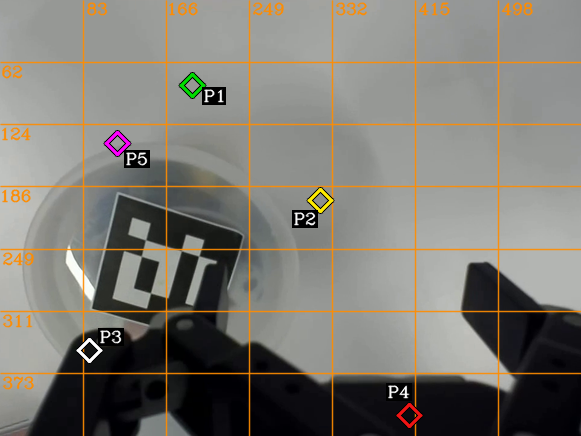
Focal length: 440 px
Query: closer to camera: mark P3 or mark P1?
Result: Mark P3.
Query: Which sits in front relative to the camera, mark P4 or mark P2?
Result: Mark P4.
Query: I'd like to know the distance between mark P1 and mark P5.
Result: 54 millimeters.
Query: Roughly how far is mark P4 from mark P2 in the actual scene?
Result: 189 millimeters.
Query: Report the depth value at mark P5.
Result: 249 millimeters.
